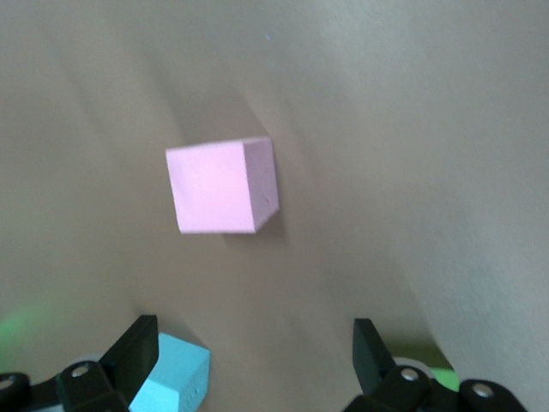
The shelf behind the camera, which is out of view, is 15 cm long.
Which one is closer up, pixel (430, 181) or the light-blue cube near (175, 378)? pixel (430, 181)
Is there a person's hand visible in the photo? No, there is no hand in view.
In three-dimensional space, how far apart are the light-blue cube near (175, 378) and the loose pink block near (221, 184) in cm? 20
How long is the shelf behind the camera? 15 cm
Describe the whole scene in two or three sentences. A pink block sits alone on a plain greyish-beige surface, with a light-blue block below it near the bottom edge. Two black gripper fingers with visible screws reach in from the bottom corners. Something bright green is partly visible behind the right finger.
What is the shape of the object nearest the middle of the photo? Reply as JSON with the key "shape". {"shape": "cube"}
